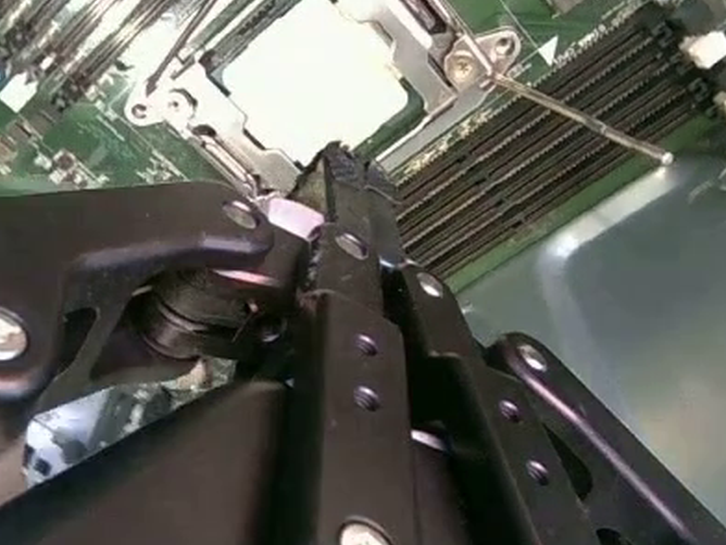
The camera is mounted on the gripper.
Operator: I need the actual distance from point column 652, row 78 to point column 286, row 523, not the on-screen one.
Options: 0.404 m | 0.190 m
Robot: 0.190 m
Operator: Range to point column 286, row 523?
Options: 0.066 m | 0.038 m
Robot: 0.066 m
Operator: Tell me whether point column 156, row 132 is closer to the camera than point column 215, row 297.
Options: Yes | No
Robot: No
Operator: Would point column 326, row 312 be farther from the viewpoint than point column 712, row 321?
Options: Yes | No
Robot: No
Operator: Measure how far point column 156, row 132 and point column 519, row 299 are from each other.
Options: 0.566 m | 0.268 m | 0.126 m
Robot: 0.126 m
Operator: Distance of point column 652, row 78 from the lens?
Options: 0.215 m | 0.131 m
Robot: 0.215 m
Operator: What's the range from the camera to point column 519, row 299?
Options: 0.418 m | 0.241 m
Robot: 0.241 m
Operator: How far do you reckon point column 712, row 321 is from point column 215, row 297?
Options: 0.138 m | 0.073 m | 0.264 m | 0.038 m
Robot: 0.138 m
